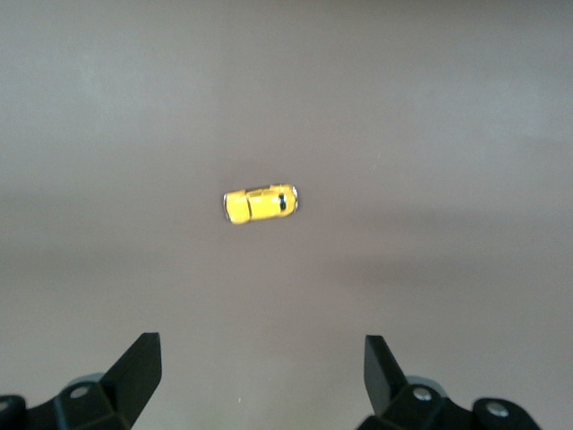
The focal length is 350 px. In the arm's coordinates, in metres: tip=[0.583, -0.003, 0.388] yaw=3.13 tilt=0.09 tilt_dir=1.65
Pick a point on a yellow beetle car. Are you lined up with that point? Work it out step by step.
Yellow beetle car: pixel (275, 201)
Where the gripper would land: (276, 208)
Error right in the image: about -0.002 m
Error up in the image: about 0.011 m
Image right, in the arm's axes = (cos(yaw), sin(yaw)) = (cos(3.13), sin(3.13)) = (-1.000, 0.012)
Image up, in the arm's axes = (-sin(yaw), cos(yaw)) = (-0.012, -1.000)
Move = error right * image right + error up * image up = -0.002 * (-1.000, 0.012) + 0.011 * (-0.012, -1.000) = (0.002, -0.011) m
Goal = tip + move = (0.583, -0.003) + (0.002, -0.011) = (0.585, -0.014) m
Distance to move = sqrt(0.002^2 + (-0.011)^2) = 0.011 m
Lined up (within 0.02 m)? 0.011 < 0.02, so yes
